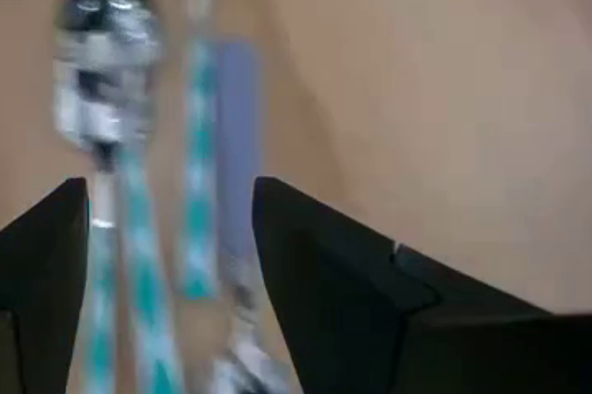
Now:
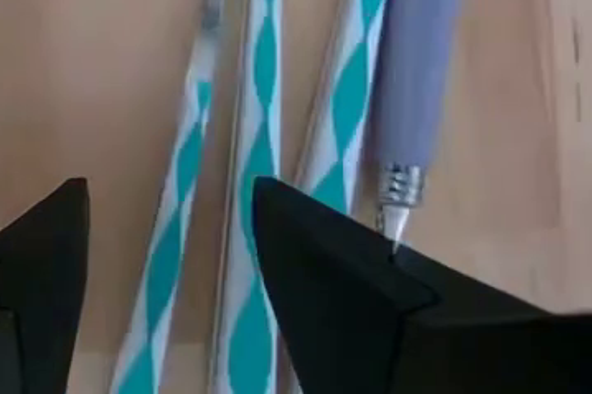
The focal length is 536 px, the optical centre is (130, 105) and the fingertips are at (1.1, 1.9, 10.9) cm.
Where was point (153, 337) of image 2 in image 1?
out of view
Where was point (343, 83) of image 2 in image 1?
[195, 210]
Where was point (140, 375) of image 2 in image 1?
out of view
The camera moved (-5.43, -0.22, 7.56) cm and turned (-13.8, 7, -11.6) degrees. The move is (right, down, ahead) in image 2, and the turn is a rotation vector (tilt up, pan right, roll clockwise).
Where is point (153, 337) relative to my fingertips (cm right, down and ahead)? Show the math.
In image 1: out of view, so can't triangulate
Depth by eye ≈ 12.2 cm
Right of the camera = (x − centre x) × depth ÷ focal length = (153 − 130) × 12.2 ÷ 536 = 0.5 cm
Down from the camera = (y − centre y) × depth ÷ focal length = (337 − 105) × 12.2 ÷ 536 = 5.3 cm
From the fingertips = (right, down, depth) − fingertips = (0.5, 5.3, 12.2) − (1.1, 1.9, 10.9) = (-0.6, 3.4, 1.3) cm
Would closing now pinch that exact spot? no
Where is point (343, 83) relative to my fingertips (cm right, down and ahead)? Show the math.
In image 1: (195, 210)
Lens distortion: small
Without the rotation = (195, 210) rotated by (13.8, -7, 11.6) degrees = (120, 84)
Disparity in x = 120 − 343 = -223 px
Pixels from centre = 120 − 130 = -10 px
Depth = (focal length × move right − pixels from centre × move ahead) ÷ disparity = (536 × (-5.43) − (-10) × 7.56) ÷ (-223) = (-2910.48 − (-75.6)) ÷ (-223) = -2834.88 ÷ (-223) = 12.7 cm
Right of the camera = (x − centre x) × depth ÷ focal length = (343 − 130) × 12.7 ÷ 536 = 5.0 cm
Down from the camera = (y − centre y) × depth ÷ focal length = (83 − 105) × 12.7 ÷ 536 = -0.5 cm
From the fingertips = (right, down, depth) − fingertips = (5.0, -0.5, 12.7) − (1.1, 1.9, 10.9) = (3.9, -2.4, 1.8) cm
Would closing now pinch that exact spot? no
